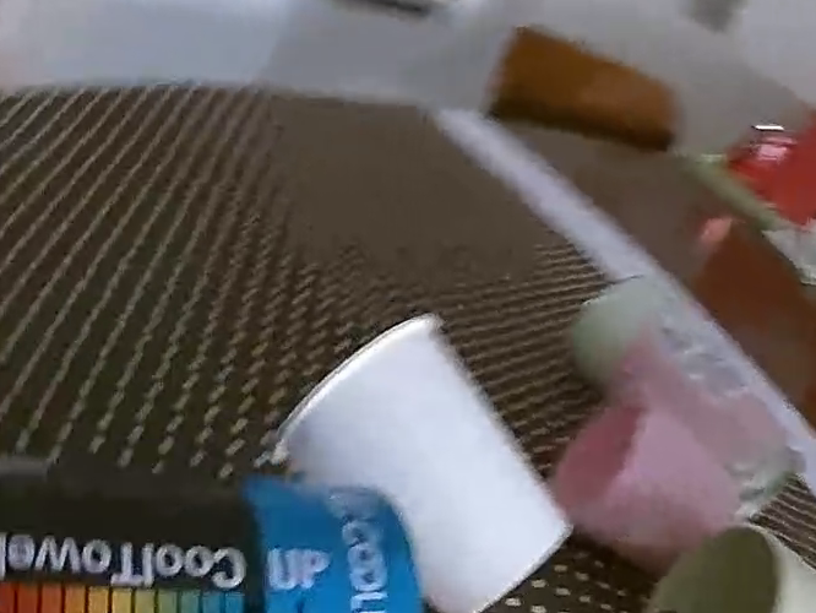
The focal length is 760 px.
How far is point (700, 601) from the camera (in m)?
0.268
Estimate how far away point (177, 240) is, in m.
0.356
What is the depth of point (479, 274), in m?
0.447
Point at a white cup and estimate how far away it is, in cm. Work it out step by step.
Location: (396, 421)
Endpoints: (343, 364), (504, 595)
Size in the image = √((504 − 343)² + (595 − 364)²) = 282 px
Real size ≈ 8.9 cm
Depth = focal length × real size ÷ size in the image = 760 × 8.9 ÷ 282 = 24.0 cm
